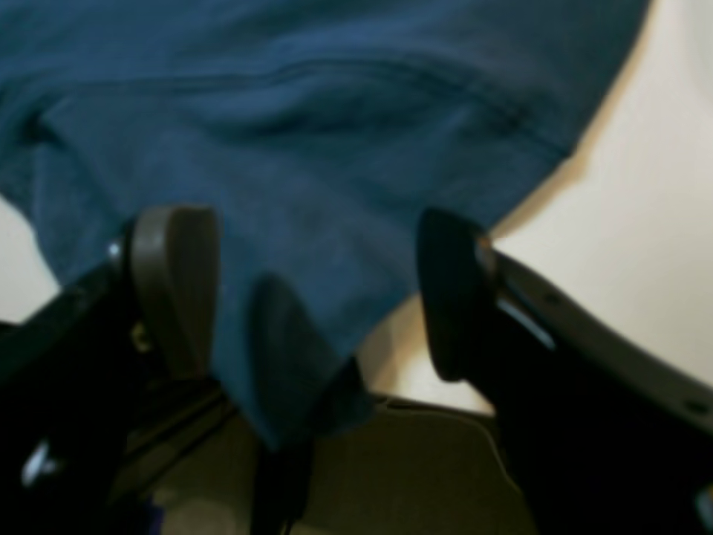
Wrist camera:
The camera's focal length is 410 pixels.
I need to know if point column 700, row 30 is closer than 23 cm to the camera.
yep
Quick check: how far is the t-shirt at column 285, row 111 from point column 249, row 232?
4.5 cm
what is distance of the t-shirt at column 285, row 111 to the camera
14.3 cm
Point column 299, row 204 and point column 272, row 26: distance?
7.0 cm
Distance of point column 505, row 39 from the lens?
14.5 cm
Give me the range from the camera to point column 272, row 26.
15.2 cm
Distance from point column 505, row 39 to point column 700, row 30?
6.0 cm
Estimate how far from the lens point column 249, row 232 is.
14.4 cm
